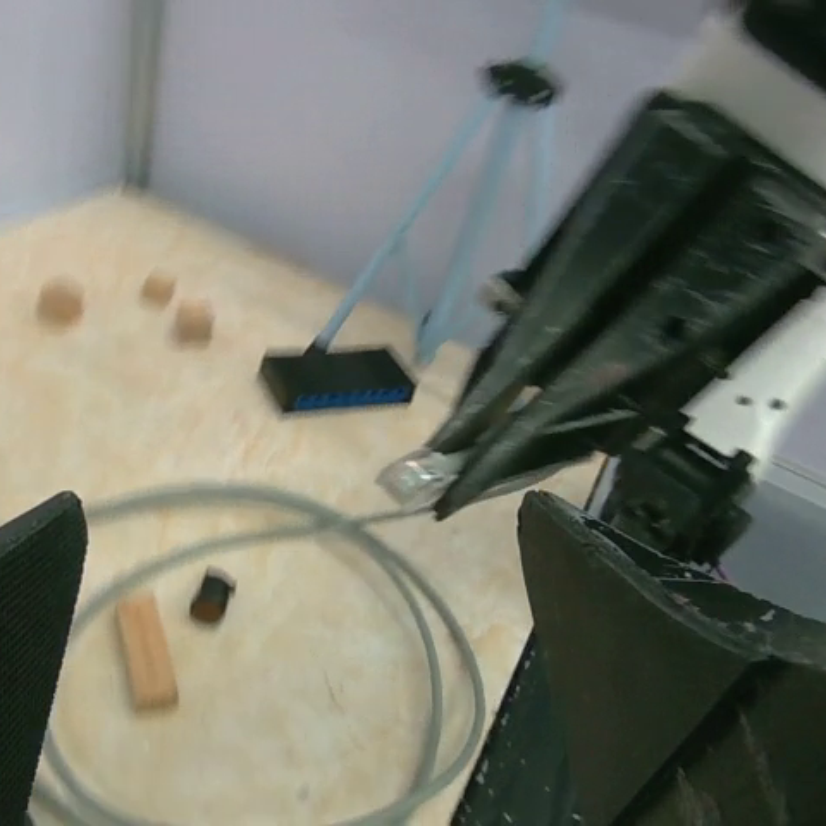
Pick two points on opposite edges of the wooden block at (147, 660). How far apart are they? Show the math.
Real size ≈ 7.7 cm
Edge pixels: (134, 595), (158, 710)
Apparent size = √((158 - 134)² + (710 - 595)²) = 117 px
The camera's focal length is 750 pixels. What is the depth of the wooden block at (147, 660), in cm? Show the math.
Depth = focal length × real size / apparent size = 750 × 7.7 / 117 = 49.4 cm
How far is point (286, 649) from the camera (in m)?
0.50
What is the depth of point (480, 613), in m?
0.56
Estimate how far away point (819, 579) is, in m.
0.66
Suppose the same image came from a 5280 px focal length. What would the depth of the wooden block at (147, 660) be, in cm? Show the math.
Depth = focal length × real size / apparent size = 5280 × 7.7 / 117 = 347.5 cm
